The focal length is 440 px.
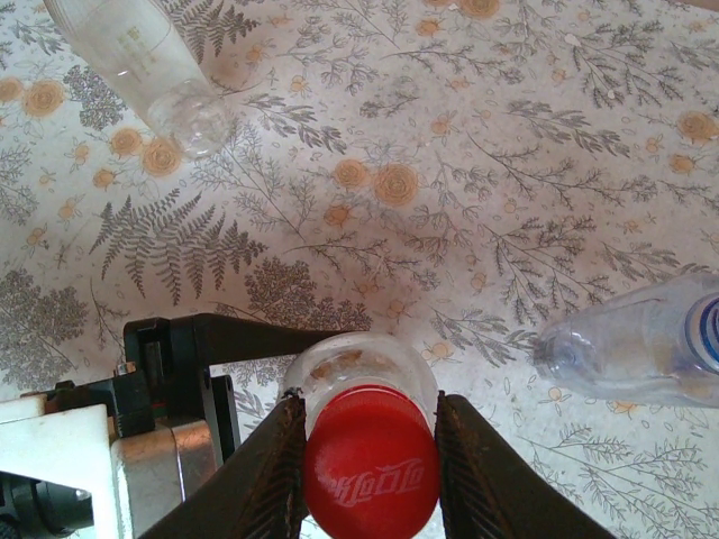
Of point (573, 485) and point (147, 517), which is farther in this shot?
point (573, 485)

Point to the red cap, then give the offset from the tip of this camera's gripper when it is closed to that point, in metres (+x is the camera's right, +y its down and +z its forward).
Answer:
(371, 473), offset (0.000, 0.006, -0.012)

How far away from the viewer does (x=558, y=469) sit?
30.8 centimetres

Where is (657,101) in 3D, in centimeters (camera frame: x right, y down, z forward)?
(25.5, -14.8, 37.2)

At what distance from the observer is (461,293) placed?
0.345 m

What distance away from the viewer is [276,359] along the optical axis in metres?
0.343

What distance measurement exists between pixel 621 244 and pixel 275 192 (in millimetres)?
287

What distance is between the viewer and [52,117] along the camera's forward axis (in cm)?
41.9

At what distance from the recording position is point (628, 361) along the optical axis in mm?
191

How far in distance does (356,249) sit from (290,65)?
194 mm

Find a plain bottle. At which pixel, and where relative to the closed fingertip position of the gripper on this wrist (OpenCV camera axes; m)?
[147, 57], offset (-0.144, -0.176, 0.193)

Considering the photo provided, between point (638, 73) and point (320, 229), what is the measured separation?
31.1 centimetres

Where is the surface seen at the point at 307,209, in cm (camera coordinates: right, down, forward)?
(-4.6, -5.5, 37.3)

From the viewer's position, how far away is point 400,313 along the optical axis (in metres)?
0.345

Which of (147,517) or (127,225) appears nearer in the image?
(147,517)

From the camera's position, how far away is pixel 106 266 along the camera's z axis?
1.231ft

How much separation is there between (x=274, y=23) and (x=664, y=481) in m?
0.504

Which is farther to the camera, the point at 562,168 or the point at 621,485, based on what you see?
the point at 562,168

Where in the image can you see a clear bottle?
(349,364)

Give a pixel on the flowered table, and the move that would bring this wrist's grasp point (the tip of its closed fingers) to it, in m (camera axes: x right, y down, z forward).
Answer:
(506, 168), offset (0.120, -0.120, 0.272)

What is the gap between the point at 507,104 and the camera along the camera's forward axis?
0.383 m

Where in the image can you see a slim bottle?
(640, 349)
